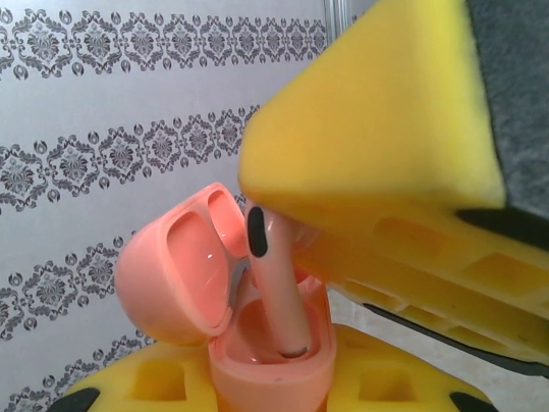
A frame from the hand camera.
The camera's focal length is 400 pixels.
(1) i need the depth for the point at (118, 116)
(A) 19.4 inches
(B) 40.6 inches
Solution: A
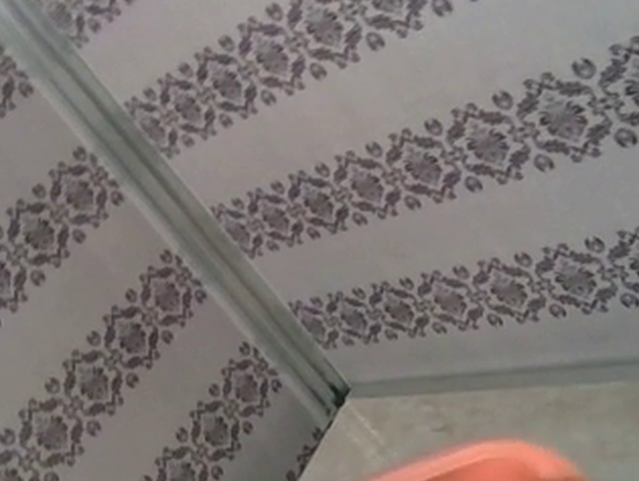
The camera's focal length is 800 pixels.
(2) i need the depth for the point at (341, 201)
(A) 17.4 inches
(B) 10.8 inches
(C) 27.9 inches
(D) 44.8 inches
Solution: C
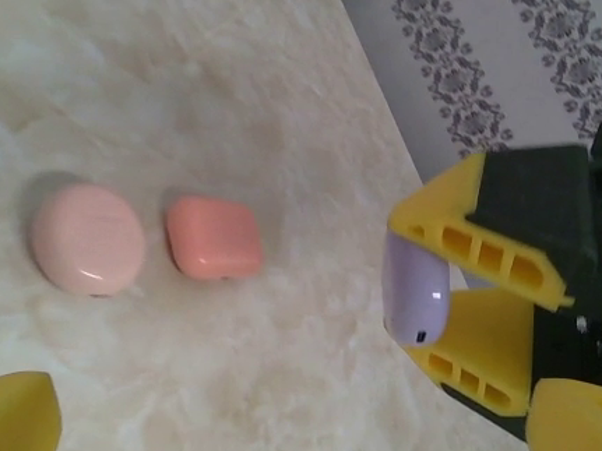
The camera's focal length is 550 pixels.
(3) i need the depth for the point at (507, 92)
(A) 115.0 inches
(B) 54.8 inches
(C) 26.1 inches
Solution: C
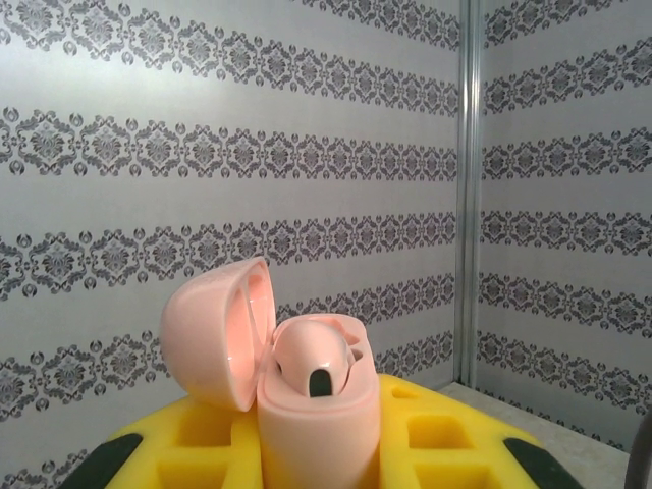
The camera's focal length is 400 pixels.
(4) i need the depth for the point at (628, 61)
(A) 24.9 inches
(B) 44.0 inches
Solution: A
